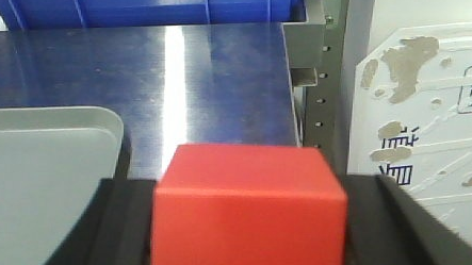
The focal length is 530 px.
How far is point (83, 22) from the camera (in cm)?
56.2
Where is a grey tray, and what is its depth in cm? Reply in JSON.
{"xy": [0, 182], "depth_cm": 39.4}
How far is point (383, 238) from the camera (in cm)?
9.1
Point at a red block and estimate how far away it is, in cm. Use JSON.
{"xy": [246, 254], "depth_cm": 8.9}
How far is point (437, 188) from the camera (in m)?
1.04
